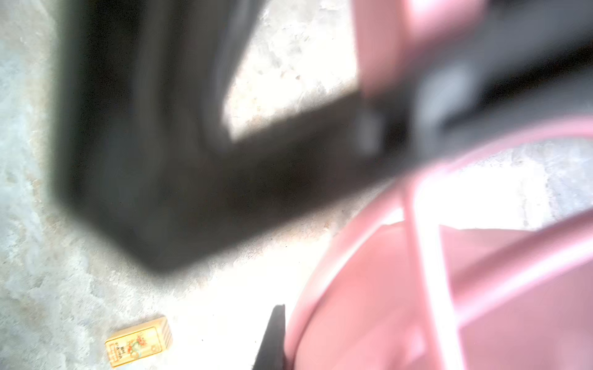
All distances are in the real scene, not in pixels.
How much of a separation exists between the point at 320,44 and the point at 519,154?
0.808ft

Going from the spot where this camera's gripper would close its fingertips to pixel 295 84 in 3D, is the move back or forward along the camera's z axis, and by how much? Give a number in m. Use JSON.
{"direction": "forward", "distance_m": 0.133}

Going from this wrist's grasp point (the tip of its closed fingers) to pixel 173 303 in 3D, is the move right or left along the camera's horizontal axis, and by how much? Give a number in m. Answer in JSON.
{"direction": "left", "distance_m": 0.124}

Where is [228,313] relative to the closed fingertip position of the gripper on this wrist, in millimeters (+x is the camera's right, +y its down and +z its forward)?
(-63, 70, 136)

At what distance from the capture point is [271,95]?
227 mm

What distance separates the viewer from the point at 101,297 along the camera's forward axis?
230 mm

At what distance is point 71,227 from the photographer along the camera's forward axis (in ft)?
0.755

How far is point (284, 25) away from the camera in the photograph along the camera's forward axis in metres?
0.226

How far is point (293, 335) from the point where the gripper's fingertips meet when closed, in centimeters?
2.4

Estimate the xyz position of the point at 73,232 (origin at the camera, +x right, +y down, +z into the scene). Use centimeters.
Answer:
(-23.7, 3.7, 23.0)

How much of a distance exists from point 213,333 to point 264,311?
60mm

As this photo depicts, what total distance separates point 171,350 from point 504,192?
15.86 inches

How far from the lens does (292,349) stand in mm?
70

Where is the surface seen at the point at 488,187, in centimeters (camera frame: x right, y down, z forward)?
(22.3, -1.0, 22.8)

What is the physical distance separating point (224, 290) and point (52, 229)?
7.94 inches

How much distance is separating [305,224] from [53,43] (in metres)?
0.331

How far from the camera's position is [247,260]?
0.229 m

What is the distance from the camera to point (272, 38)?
227 mm

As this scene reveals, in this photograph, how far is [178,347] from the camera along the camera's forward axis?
0.756 feet

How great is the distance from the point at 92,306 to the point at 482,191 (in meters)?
0.448

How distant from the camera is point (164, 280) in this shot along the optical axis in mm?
230

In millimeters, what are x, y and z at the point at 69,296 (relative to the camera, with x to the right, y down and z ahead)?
(-243, 103, 231)
